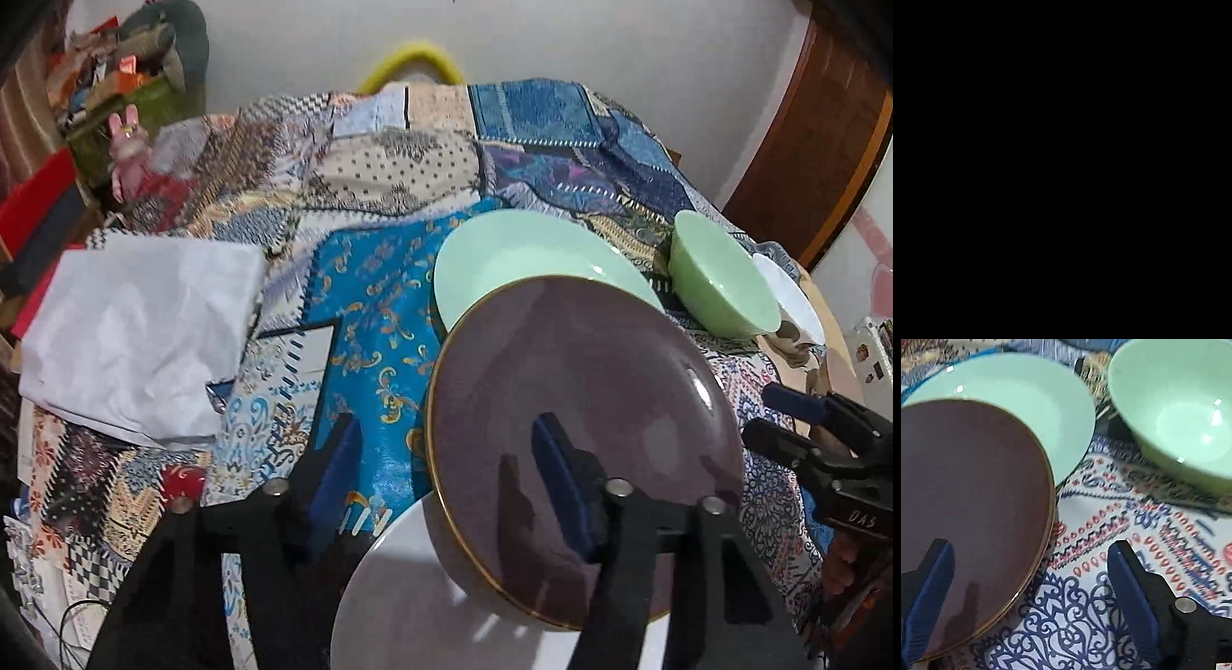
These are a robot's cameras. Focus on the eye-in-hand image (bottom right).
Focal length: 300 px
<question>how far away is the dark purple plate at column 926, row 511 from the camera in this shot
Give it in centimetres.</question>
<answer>Around 17.5 centimetres.</answer>
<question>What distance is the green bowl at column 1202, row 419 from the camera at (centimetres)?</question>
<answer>Around 21.2 centimetres.</answer>
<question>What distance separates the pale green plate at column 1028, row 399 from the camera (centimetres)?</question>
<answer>Around 25.6 centimetres.</answer>
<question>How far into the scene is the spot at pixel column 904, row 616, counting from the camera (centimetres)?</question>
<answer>Around 6.8 centimetres.</answer>
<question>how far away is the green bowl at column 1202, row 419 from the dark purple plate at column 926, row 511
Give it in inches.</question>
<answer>Around 8.3 inches.</answer>
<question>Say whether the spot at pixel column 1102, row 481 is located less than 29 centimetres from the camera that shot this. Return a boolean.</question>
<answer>True</answer>
